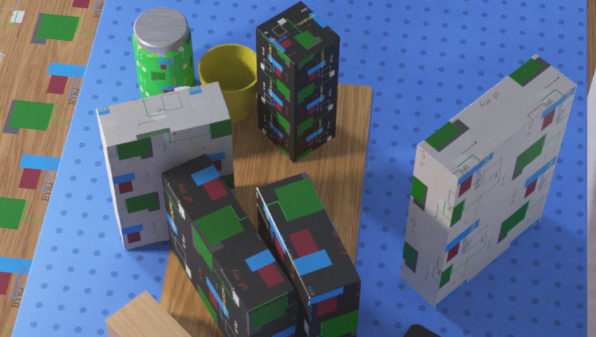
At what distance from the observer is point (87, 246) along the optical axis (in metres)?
1.747

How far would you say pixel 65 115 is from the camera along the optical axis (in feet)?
9.384

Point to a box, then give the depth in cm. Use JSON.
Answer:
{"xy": [484, 179], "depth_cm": 152.8}

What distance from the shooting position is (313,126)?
1.791m

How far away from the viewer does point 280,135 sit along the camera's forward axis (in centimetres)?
181.0

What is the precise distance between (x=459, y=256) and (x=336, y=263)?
20.3 cm

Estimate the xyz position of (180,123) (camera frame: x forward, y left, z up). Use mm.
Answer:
(1584, 135, 52)

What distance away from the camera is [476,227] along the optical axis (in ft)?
5.282

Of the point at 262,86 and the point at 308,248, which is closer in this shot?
the point at 308,248

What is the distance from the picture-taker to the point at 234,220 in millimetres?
1570

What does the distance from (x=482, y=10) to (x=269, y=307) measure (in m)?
0.678

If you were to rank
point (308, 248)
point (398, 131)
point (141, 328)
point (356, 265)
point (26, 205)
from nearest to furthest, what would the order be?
point (308, 248)
point (141, 328)
point (356, 265)
point (398, 131)
point (26, 205)

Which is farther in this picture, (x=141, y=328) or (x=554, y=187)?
(x=554, y=187)

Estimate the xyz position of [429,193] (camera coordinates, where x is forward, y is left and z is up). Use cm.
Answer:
(153.8, -14.7, -2.8)

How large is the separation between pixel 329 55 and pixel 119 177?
0.303 m

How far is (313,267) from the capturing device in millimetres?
1495

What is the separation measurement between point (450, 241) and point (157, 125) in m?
0.364

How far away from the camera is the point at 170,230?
1699mm
